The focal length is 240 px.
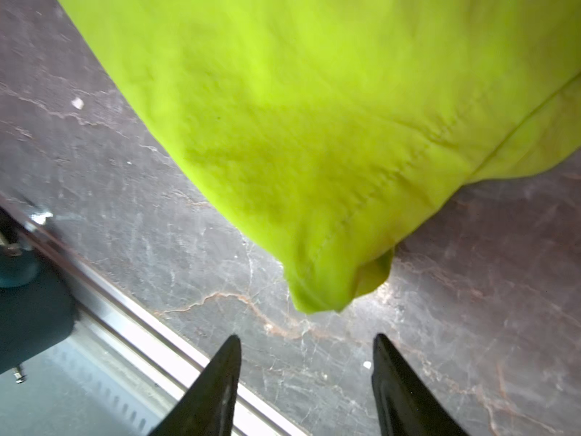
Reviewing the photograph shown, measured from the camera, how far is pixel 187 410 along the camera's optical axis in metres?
0.064

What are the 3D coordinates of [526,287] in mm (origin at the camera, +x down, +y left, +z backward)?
(32, -118, -116)

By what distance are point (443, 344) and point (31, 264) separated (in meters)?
0.300

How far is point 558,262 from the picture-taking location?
0.109m

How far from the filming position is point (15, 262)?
19.5cm

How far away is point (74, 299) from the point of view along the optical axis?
232 mm

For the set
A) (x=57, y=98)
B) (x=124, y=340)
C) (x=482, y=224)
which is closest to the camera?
(x=482, y=224)

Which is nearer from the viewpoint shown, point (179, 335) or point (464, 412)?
point (464, 412)

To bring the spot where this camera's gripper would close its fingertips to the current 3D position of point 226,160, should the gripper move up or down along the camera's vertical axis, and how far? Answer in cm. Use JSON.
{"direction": "up", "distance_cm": 7.4}

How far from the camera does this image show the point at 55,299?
216 millimetres

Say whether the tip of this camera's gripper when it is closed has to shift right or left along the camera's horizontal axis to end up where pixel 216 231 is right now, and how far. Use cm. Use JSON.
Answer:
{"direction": "left", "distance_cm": 5.3}

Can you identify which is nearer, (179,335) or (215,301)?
(215,301)

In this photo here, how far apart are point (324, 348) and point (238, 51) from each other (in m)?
0.170

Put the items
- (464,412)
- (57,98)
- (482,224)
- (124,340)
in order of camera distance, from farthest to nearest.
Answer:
(124,340)
(57,98)
(464,412)
(482,224)

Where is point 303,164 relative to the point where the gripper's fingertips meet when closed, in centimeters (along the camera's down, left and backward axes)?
(-7.1, -0.2, -1.4)

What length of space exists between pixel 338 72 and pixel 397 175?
0.052 meters

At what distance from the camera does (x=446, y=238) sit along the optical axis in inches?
4.82

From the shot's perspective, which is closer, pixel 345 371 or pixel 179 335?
pixel 345 371

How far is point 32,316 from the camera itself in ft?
0.656

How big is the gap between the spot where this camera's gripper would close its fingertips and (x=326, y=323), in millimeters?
66

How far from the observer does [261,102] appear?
122mm

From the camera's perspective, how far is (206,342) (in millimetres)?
194

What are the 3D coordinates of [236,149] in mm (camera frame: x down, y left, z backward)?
(-32, 26, -121)

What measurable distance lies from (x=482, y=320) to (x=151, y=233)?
0.705 ft

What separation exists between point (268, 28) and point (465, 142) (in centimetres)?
10.0

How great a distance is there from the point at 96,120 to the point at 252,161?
13.5 centimetres

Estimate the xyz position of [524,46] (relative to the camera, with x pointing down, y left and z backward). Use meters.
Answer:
(-0.061, -0.090, -0.087)
